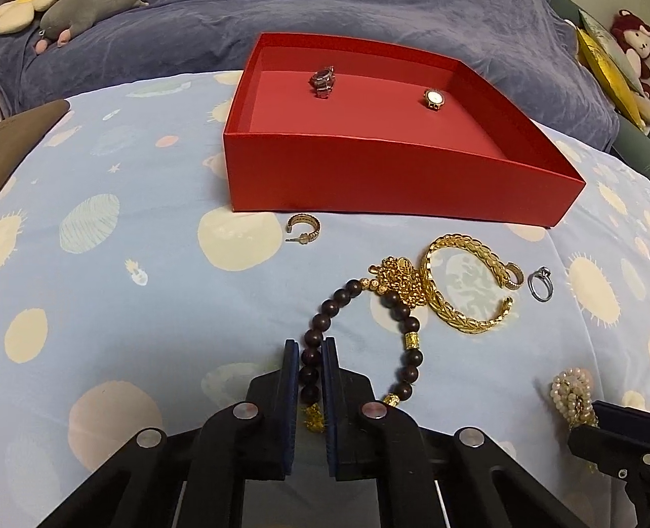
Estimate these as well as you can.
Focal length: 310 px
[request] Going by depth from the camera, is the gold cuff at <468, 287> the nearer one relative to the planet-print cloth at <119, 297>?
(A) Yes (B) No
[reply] (B)
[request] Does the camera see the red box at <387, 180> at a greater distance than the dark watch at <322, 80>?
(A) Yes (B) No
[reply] (B)
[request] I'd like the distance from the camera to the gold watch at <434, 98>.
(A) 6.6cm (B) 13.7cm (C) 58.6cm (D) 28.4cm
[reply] (D)
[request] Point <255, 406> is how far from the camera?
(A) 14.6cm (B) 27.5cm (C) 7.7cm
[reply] (C)
